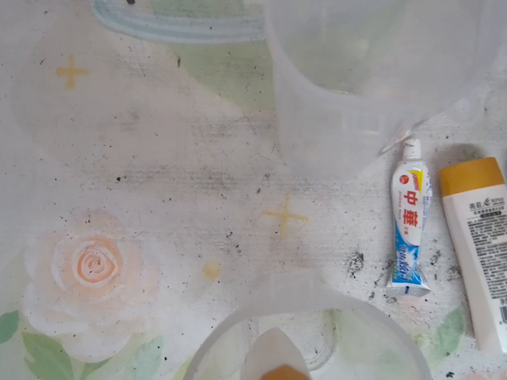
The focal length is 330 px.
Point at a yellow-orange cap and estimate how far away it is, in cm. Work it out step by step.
Location: (472, 174)
Edges: (440, 182), (500, 169)
Apparent span = sqrt((500 - 440)^2 + (182 - 169)^2) = 61 px
True span: about 3.9 cm
Distance = focal length * true span / apparent span = 330 * 3.9 / 61 = 21.1 cm
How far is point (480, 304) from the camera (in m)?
0.211
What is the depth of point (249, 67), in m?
0.243
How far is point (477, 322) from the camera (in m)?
0.214
